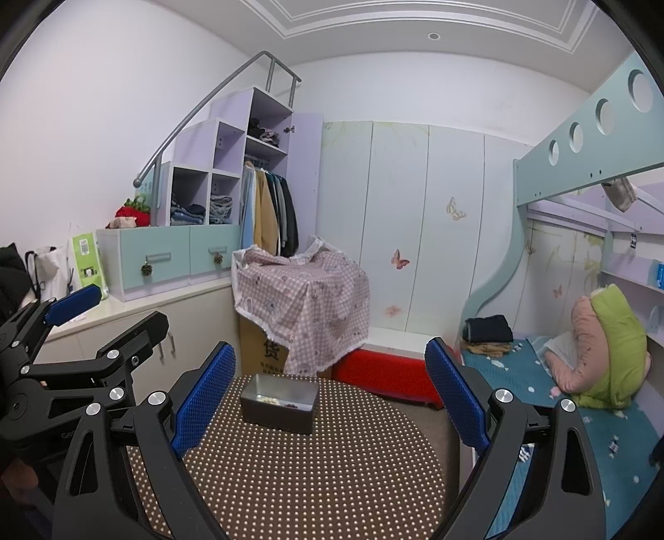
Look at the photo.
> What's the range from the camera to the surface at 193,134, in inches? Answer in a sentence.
The surface at 193,134 is at a depth of 45.8 in.
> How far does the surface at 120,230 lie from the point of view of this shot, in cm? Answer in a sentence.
The camera sees the surface at 120,230 at a depth of 74.7 cm.
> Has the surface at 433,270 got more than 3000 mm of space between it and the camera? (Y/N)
N.
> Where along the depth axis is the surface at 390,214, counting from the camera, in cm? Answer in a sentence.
Seen from the camera, the surface at 390,214 lies at a depth of 167.3 cm.
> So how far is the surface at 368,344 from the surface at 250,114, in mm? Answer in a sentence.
Taking depth into account, the surface at 368,344 and the surface at 250,114 are 1849 mm apart.
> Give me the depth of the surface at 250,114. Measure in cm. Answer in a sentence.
The z-distance from the camera to the surface at 250,114 is 160.4 cm.
